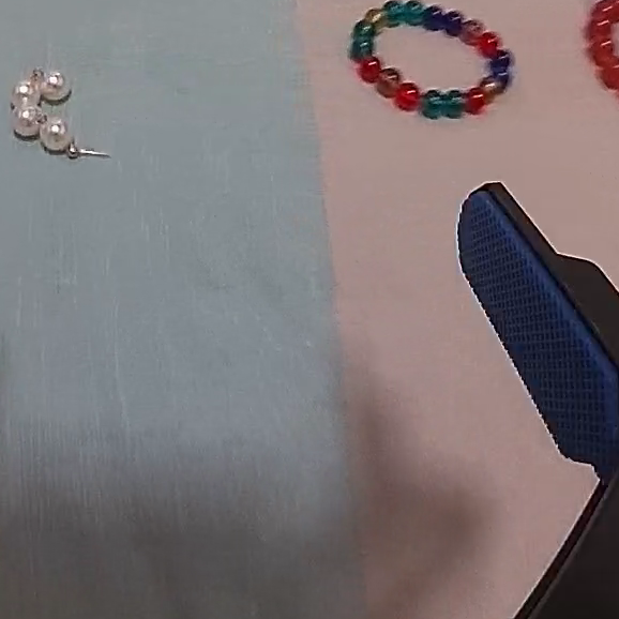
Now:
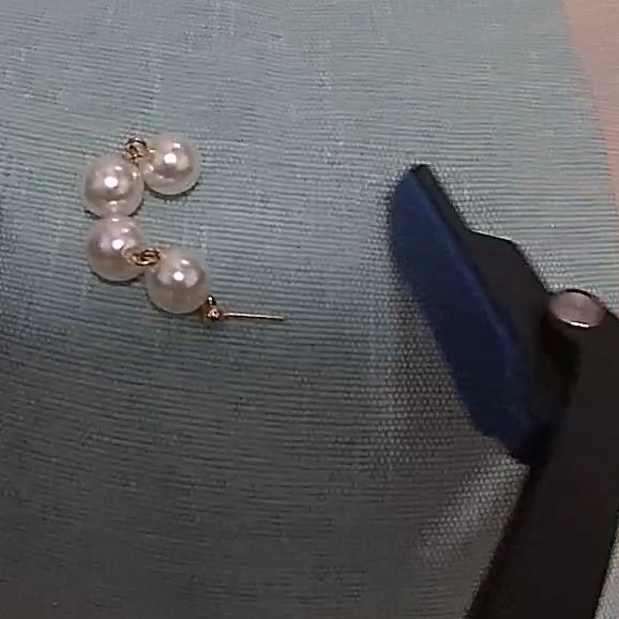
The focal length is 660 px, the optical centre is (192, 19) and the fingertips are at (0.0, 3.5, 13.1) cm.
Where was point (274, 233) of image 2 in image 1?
[108, 115]
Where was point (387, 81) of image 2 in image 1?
[178, 45]
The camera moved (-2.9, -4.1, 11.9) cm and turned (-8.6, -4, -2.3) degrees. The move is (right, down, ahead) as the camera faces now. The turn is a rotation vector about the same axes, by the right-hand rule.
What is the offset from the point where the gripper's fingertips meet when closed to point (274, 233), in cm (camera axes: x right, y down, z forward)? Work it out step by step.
In image 1: (108, 115)
Lens distortion: small
Without the rotation = (108, 115) rotated by (8.6, 4, 2.3) degrees = (153, 12)
Disparity in y = 12 − 233 = -221 px
Pixels from centre = 12 − 19 = -7 px
Depth = (focal length × move down − pixels from centre × move ahead) / disparity = (660 × (-4.1) − (-7) × 11.9) / (-221) = (-2706 − (-83.3)) / (-221) = -2622.7 / (-221) = 11.9 cm
Right of the camera ≈ 1.6 cm
Down from the camera ≈ 4.0 cm
From the fingertips = (right, down, depth) − fingertips = (1.6, 4.0, 11.9) − (0.0, 3.5, 13.1) = (1.6, 0.5, -1.2) cm
If I closed now, would that point be between the fingertips? yes
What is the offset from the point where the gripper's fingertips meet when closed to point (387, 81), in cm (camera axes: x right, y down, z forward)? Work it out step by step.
In image 1: (178, 45)
Lens distortion: small
Without the rotation = (178, 45) rotated by (8.6, 4, 2.3) degrees = (225, -54)
Disparity in x = 225 − 387 = -162 px
Pixels from centre = 225 − 192 = 33 px
Depth = (focal length × move right − pixels from centre × move ahead) / disparity = (660 × (-2.9) − 33 × 11.9) / (-162) = (-1914 − 392.7) / (-162) = -2306.7 / (-162) = 14.2 cm
Right of the camera = (x − centre x) × depth / focal length = (387 − 192) × 14.2 / 660 = 4.2 cm
Down from the camera = (y − centre y) × depth / focal length = (81 − 19) × 14.2 / 660 = 1.3 cm
From the fingertips = (right, down, depth) − fingertips = (4.2, 1.3, 14.2) − (0.0, 3.5, 13.1) = (4.2, -2.2, 1.1) cm
If I closed now, would that point be between the fingertips? no
